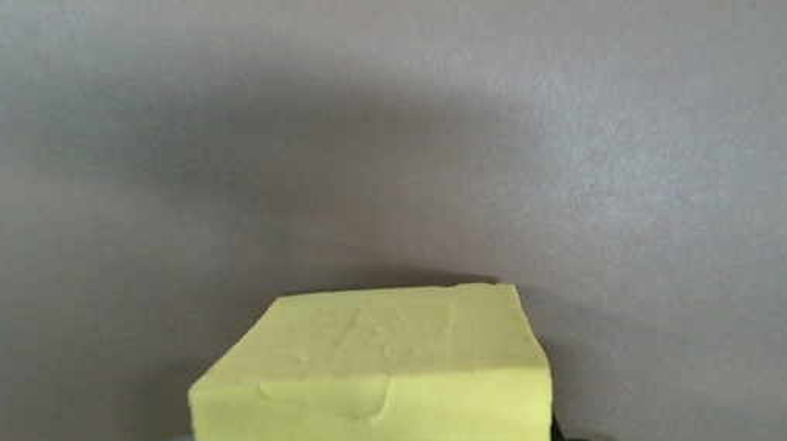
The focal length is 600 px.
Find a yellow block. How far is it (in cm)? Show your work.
Pixel: (369, 415)
Opposite edges: (192, 413), (550, 413)
Apparent size = 550 - 192 = 358 px
Physical size ≈ 6.2 cm
Depth = focal length * physical size / apparent size = 600 * 6.2 / 358 = 10.4 cm
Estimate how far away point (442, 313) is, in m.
0.139
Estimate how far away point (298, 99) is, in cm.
16.5
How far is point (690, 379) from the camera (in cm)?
16.7
